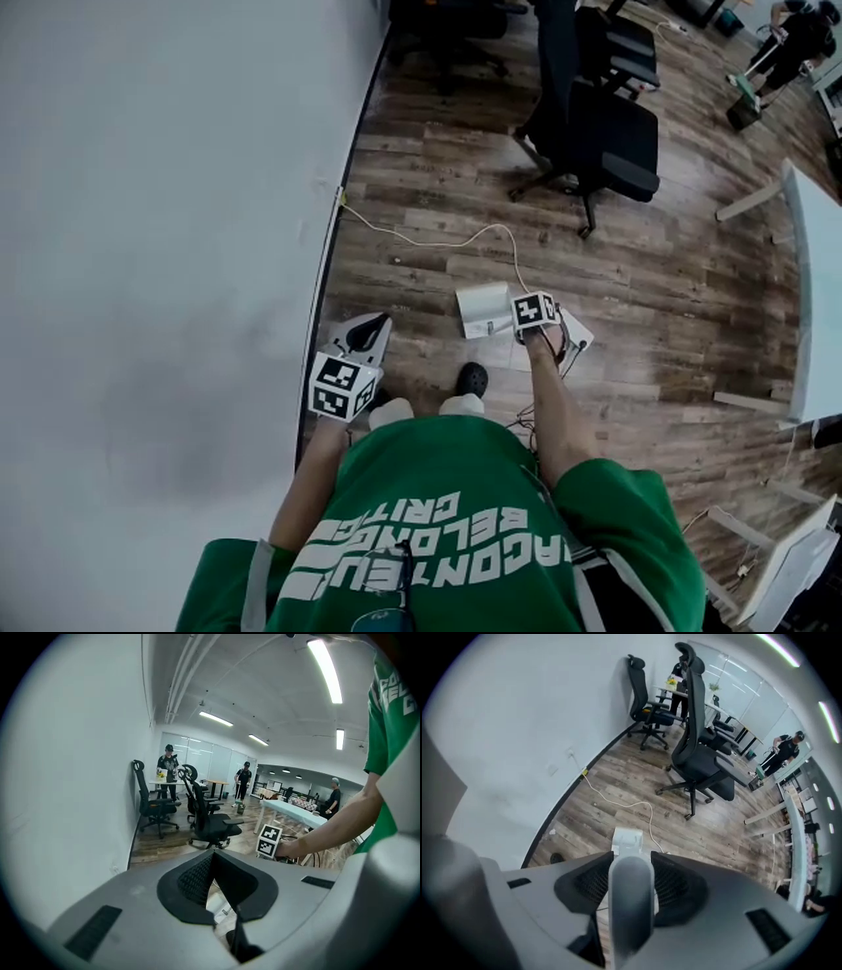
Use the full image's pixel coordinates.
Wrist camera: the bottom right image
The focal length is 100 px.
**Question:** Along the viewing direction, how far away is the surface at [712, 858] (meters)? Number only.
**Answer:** 0.748

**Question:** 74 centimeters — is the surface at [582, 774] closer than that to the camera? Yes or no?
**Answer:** No

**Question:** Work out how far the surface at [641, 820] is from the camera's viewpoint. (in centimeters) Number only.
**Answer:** 87.7

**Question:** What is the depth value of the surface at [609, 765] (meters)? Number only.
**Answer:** 1.115

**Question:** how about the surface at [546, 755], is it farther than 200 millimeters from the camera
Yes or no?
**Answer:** Yes

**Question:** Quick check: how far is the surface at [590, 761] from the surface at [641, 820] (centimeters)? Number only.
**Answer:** 84.5

